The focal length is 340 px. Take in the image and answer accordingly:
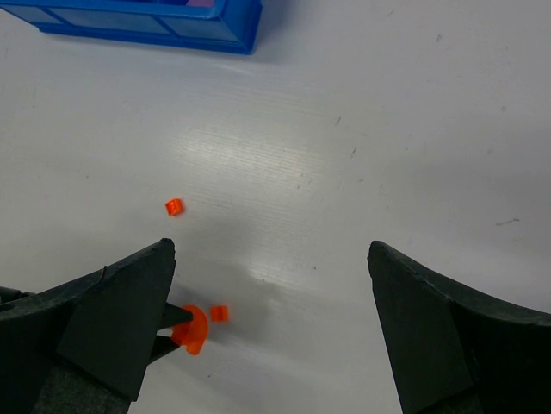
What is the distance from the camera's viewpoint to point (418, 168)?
32.0cm

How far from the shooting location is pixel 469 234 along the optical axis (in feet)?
1.00

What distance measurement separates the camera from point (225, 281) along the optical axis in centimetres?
37.7

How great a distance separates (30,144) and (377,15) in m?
0.49

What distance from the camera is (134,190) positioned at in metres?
0.42

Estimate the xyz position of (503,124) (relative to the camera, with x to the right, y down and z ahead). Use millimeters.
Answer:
(198, -72, 300)

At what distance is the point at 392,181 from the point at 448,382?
26.7 cm

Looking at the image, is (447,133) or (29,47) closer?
(447,133)

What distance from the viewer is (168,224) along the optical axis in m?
0.40

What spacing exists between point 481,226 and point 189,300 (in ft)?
1.03

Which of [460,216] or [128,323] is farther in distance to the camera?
[460,216]

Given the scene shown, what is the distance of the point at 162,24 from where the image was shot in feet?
1.14

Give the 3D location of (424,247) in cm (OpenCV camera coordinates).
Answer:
(13.4, 4.0, 31.6)

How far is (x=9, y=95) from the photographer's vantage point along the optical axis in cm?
49.2

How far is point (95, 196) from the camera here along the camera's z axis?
1.433ft

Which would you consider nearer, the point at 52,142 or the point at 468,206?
the point at 468,206

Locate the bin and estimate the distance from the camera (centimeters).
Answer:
[233,29], 32.9 centimeters

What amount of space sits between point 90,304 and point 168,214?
32.2 centimetres
